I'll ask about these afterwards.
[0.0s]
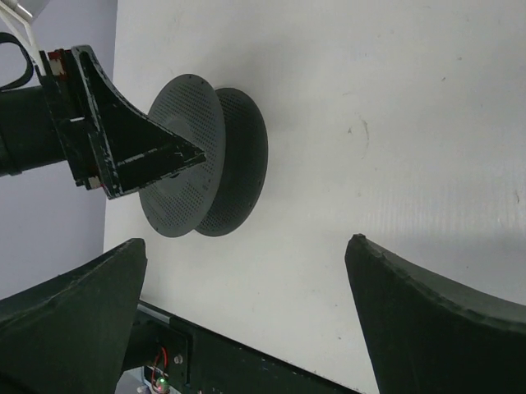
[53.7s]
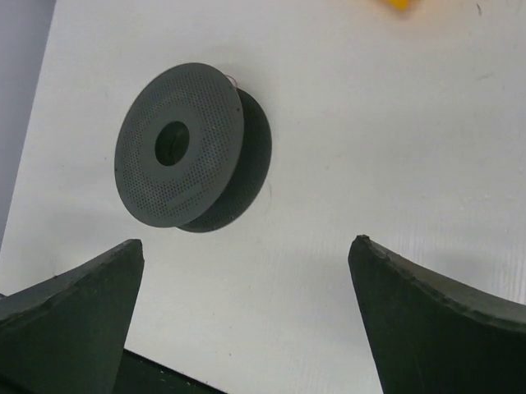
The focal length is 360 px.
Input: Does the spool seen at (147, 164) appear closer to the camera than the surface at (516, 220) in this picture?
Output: No
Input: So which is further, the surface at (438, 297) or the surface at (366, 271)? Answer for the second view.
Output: The surface at (366, 271)
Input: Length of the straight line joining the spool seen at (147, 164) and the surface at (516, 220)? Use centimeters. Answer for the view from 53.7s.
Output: Approx. 37.3 cm
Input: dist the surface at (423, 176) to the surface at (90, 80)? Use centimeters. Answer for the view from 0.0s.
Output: Approx. 25.3 cm
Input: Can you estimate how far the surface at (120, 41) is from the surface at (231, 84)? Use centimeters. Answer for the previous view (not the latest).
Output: Approx. 43.7 cm
